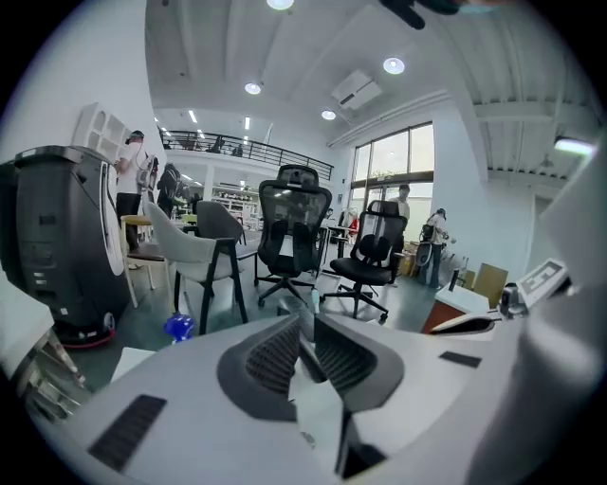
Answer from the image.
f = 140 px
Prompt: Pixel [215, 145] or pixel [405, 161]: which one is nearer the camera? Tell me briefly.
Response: Pixel [405, 161] is nearer the lens.

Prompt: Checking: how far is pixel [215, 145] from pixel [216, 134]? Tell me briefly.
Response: 0.40m

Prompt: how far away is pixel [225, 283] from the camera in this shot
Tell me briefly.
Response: It's roughly 1.37m from the lens.

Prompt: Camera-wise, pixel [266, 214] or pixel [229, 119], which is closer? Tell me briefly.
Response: Pixel [266, 214] sits closer.

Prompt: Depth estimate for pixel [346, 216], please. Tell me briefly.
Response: It's 4.96m away.

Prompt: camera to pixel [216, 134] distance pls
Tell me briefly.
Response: 4.14m, roughly.

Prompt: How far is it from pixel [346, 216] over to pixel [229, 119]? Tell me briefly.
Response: About 5.79m.

